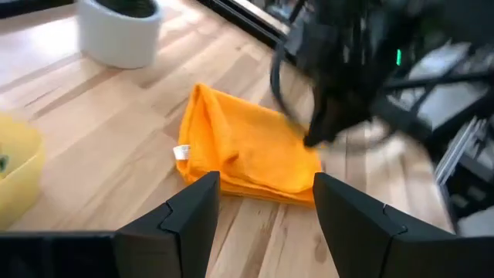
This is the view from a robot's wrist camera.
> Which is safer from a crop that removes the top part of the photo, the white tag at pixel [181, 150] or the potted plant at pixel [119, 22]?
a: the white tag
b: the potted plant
a
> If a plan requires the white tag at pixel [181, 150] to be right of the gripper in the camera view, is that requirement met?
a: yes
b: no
b
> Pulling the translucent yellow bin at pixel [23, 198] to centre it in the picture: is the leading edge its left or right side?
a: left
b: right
b
